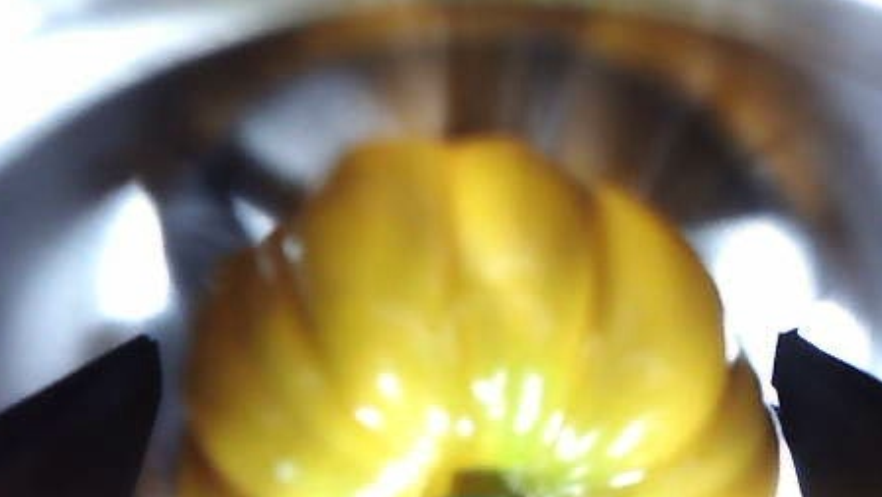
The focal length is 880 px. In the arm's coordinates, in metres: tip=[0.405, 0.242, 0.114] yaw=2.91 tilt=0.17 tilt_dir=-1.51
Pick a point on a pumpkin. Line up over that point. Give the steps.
Pumpkin: at (480, 370)
Where the gripper would land: (472, 363)
Gap right in the picture ≈ 0.001 m
Gap up in the picture ≈ 0.012 m
Picture right, in the arm's axes = (cos(yaw), sin(yaw)) = (cos(2.91), sin(2.91)) = (-0.973, 0.230)
Picture up, in the arm's axes = (-sin(yaw), cos(yaw)) = (-0.230, -0.973)
Move = gap right · picture right + gap up · picture up = 0.001 · (-0.973, 0.230) + 0.012 · (-0.230, -0.973) = (-0.004, -0.011) m
Target = tip + move = (0.405, 0.242) + (-0.004, -0.011) = (0.401, 0.231) m
Distance to move = √((-0.004)² + (-0.011)²) = 0.012 m
Lined up to begin with (within 0.02 m)? 0.012 < 0.02, so yes
